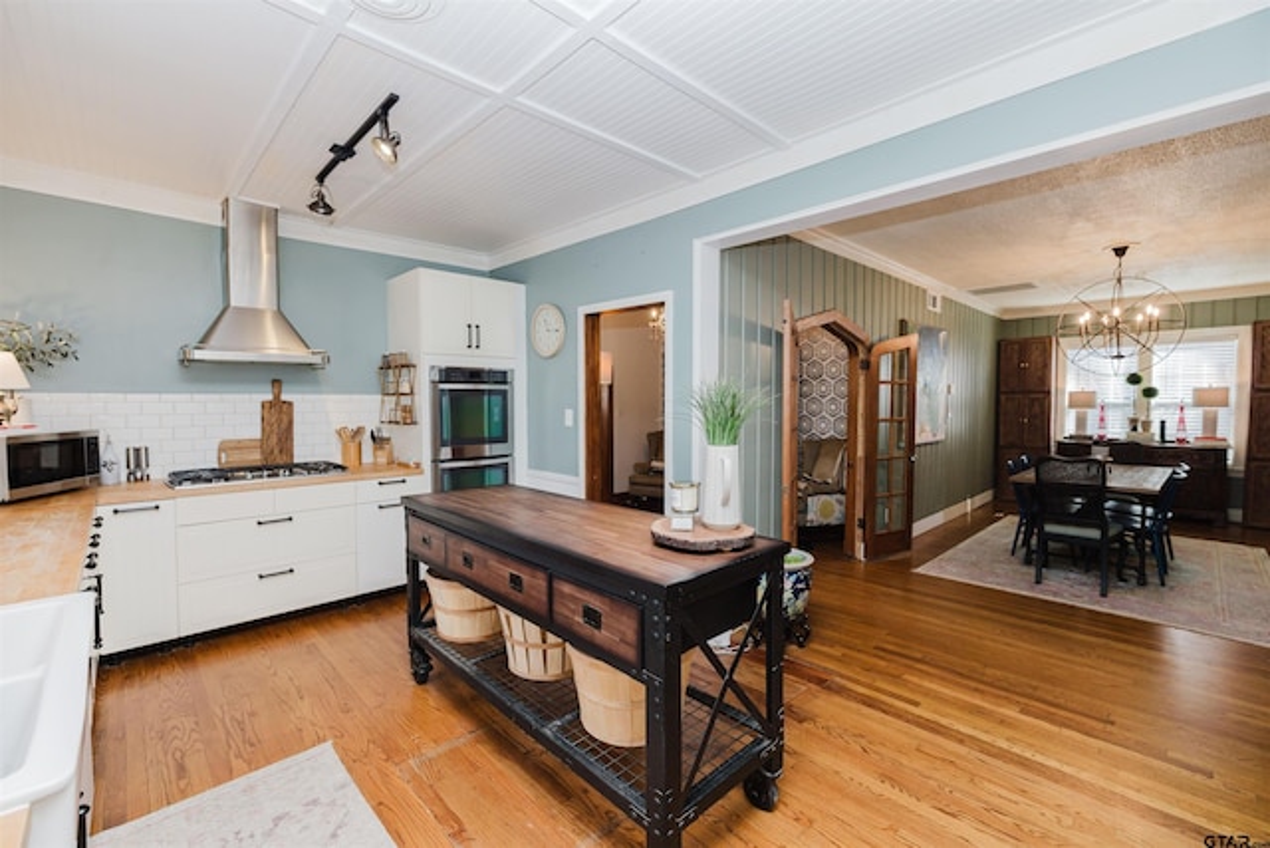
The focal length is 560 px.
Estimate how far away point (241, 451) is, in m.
3.846
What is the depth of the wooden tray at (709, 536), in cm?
185.7
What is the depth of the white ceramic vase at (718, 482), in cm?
192.8
